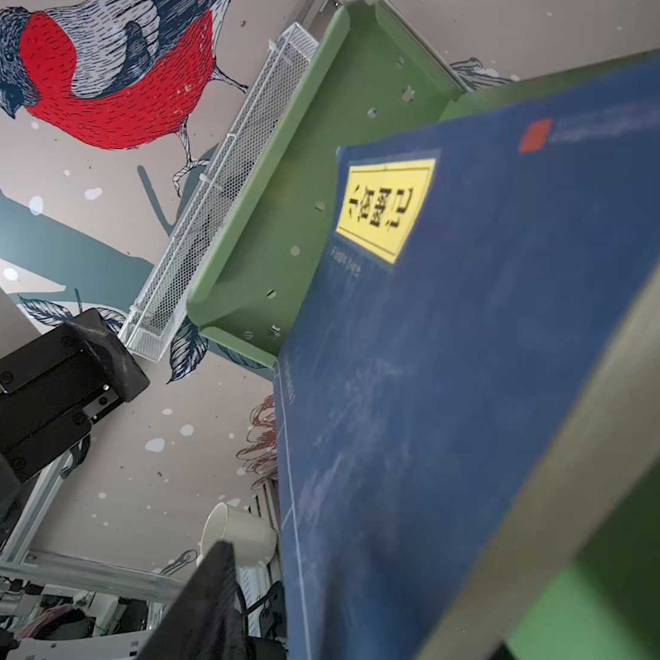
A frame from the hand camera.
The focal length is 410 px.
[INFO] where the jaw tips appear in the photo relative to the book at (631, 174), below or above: below
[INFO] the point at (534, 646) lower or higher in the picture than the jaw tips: lower
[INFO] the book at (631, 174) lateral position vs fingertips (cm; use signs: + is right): 3.6
